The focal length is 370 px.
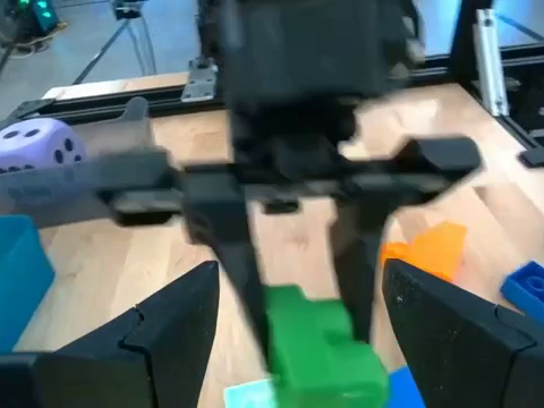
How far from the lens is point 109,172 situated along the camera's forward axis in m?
0.143

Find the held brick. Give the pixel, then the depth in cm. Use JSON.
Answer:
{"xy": [319, 345], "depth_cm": 12.8}

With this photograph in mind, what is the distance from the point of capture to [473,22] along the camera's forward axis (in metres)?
0.524

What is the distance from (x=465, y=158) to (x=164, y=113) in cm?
51.5

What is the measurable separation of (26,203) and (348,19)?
40.5cm

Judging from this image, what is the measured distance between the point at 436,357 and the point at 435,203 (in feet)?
1.118

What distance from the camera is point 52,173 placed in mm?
373

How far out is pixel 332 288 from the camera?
32.2 cm

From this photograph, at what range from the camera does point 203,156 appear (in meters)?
0.495

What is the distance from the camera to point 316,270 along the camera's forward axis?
1.110 feet

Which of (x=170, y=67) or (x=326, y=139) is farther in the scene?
(x=170, y=67)

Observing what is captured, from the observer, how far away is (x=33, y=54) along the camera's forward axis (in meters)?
3.619

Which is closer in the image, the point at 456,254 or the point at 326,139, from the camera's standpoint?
the point at 326,139

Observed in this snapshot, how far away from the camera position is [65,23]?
435.5 cm

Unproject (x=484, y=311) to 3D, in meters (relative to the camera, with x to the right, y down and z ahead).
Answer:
(0.041, 0.021, 0.071)

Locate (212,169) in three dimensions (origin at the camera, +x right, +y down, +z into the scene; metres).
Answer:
(-0.026, -0.015, 0.157)

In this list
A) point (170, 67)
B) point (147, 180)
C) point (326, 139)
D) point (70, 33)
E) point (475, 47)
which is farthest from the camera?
point (70, 33)

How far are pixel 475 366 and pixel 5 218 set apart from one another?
386mm
